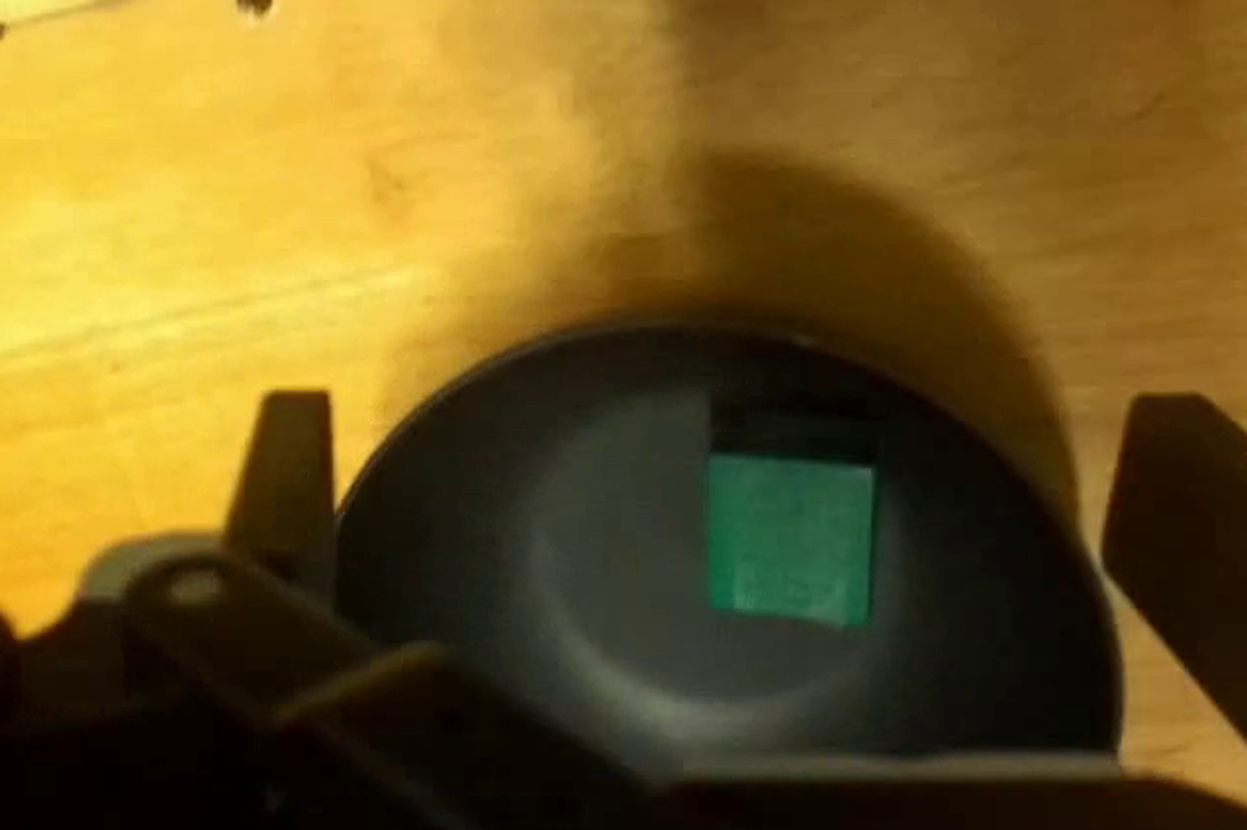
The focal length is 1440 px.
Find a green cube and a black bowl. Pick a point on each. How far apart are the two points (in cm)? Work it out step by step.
Green cube: at (789, 541), depth ≈ 34.4 cm
Black bowl: at (486, 531), depth ≈ 37.2 cm
Difference across the image ≈ 7.2 cm
Depth difference = 37.2 − 34.4 = 2.8 cm
Straight-line distance = √(difference across the image² + depth difference²) = √(7.2² + 2.8²) = 7.7 cm
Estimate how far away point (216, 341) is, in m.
0.39
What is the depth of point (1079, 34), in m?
0.31
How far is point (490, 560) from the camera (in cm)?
37.4
